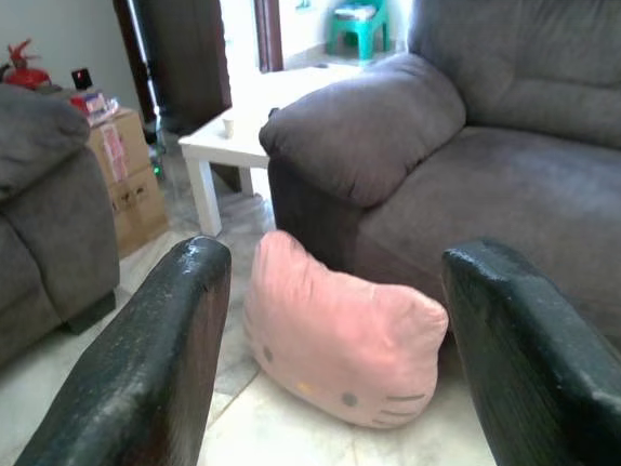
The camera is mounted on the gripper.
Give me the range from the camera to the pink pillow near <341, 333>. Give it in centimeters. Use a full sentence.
The pink pillow near <341, 333> sits 76.2 centimeters from the camera.
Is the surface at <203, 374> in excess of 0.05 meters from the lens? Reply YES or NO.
YES.
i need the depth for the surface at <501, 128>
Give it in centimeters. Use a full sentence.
The depth of the surface at <501, 128> is 101.5 centimeters.
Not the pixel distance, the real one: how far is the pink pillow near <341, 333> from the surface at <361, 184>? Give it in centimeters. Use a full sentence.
In the real scene, the pink pillow near <341, 333> and the surface at <361, 184> are separated by 26.1 centimeters, point to point.
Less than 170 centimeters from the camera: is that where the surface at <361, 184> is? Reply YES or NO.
YES.
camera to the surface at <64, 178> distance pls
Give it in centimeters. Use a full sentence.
From the viewpoint of this photo, the surface at <64, 178> is 89.2 centimeters away.
